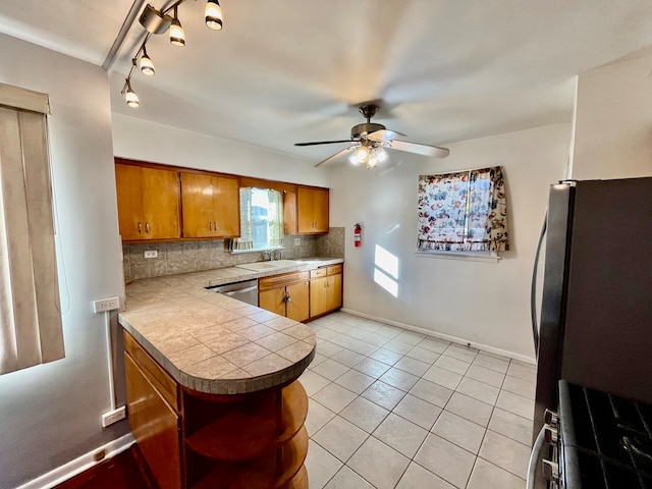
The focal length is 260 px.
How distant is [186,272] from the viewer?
3.06 m

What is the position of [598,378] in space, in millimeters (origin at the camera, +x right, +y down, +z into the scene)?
(1237, 608, 1188)

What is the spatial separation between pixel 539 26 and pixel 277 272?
3.02 meters

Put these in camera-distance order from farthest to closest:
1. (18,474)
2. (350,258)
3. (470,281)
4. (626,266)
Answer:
(350,258) → (470,281) → (18,474) → (626,266)

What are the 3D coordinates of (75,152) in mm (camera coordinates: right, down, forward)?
(-1494, -551, 1563)

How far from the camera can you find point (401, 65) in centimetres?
161

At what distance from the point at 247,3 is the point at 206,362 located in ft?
5.15

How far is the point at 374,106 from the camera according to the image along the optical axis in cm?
213

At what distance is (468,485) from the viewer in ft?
5.06

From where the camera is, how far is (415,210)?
3.55m

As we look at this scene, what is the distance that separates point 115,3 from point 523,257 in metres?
3.69

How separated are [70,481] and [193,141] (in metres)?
2.84

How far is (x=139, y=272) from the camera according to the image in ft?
8.93

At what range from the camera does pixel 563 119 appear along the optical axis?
245cm

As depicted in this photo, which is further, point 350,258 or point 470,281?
point 350,258

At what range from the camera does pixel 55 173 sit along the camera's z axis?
150 centimetres

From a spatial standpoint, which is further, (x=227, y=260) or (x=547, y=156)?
(x=227, y=260)

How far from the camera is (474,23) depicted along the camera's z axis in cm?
127

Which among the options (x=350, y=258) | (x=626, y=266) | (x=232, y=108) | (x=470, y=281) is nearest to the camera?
(x=626, y=266)

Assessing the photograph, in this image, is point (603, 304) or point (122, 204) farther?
point (122, 204)

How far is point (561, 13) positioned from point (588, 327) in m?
1.46

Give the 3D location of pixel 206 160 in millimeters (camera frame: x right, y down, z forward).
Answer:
(-1350, -948, 2953)

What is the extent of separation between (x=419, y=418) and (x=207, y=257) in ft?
9.20
